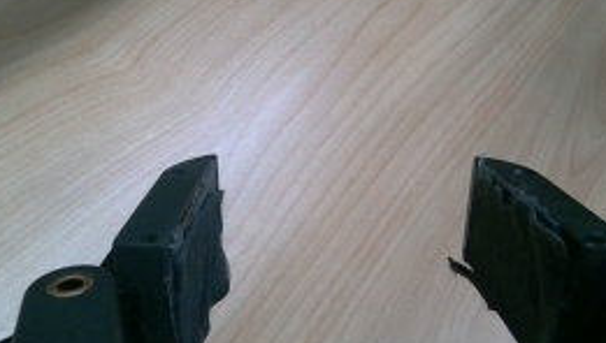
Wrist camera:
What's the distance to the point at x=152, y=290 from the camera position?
70 millimetres
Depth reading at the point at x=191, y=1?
223 millimetres
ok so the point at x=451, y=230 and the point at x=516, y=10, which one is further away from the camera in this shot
the point at x=516, y=10
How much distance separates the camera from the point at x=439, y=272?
203 millimetres
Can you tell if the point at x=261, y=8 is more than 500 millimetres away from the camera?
no
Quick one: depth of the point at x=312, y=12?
243 millimetres
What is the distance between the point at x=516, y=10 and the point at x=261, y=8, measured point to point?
156 millimetres
